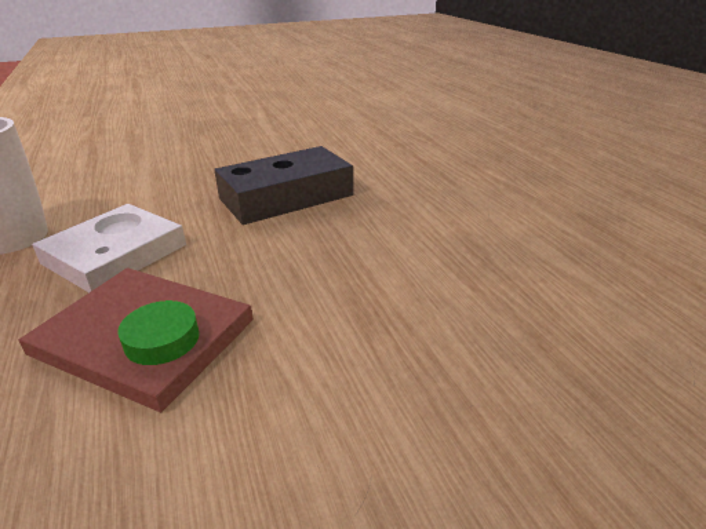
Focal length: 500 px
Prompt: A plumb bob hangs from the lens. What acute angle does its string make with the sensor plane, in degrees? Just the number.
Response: 33

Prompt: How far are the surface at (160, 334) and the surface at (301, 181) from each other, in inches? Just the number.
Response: 7.3

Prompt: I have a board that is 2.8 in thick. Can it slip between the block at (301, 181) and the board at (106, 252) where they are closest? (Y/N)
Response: N

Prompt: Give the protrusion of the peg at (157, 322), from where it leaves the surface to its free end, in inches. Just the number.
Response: 0.4

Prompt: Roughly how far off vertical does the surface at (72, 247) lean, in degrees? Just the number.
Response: 90

